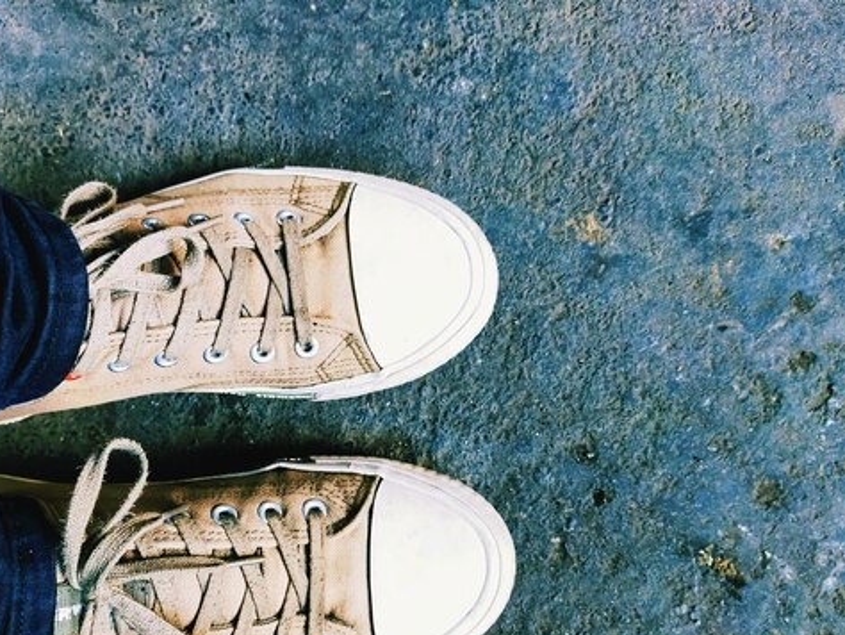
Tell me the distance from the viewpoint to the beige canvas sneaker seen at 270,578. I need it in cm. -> Approximately 63.7 cm
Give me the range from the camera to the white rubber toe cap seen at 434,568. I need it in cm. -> Approximately 64.3 cm
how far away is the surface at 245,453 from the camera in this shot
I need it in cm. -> Approximately 67.7 cm
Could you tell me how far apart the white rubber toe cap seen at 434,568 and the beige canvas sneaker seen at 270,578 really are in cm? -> Approximately 7.6 cm
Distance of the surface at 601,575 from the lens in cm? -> Approximately 65.7 cm
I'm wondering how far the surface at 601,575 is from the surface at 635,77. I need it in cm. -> Approximately 23.8 cm
